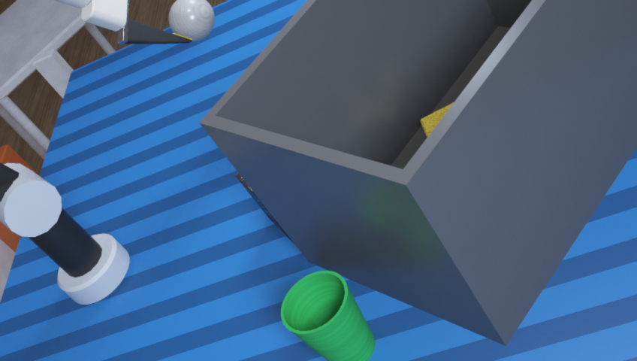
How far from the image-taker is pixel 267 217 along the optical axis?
1.072 metres

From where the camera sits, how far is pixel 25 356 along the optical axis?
111.2cm

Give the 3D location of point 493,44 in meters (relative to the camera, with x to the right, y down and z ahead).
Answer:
(0.205, -0.158, 1.081)

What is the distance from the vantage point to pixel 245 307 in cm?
99.0

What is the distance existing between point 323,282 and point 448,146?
227 millimetres

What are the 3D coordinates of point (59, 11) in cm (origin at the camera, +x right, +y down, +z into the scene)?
(-72.0, -46.9, 257.5)

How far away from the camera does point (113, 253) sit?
43.74 inches

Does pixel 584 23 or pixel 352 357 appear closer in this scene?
pixel 584 23

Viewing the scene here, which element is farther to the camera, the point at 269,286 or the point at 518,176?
the point at 269,286

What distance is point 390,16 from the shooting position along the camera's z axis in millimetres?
975

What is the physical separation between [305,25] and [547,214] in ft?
0.963

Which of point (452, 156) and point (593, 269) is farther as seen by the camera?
point (593, 269)

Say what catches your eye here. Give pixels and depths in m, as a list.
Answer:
- cup (319,308): 0.877 m

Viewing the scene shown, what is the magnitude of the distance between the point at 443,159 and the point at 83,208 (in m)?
0.714

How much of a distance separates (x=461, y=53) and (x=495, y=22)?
0.067m

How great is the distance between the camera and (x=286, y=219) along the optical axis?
0.921 m

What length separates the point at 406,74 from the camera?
1011mm

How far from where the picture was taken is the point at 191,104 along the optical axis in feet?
4.318
